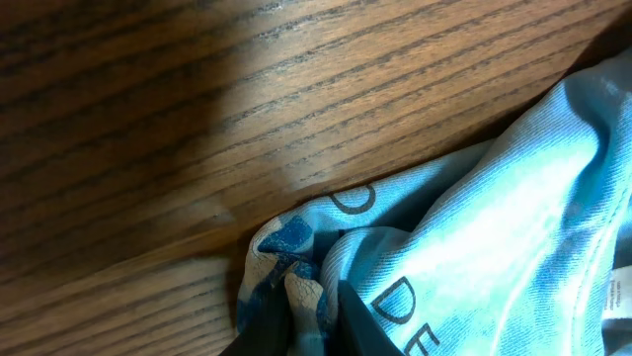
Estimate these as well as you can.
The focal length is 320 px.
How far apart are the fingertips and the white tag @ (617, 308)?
13.3 cm
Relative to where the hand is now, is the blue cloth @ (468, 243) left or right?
Right
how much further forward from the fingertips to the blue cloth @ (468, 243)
1.7 cm
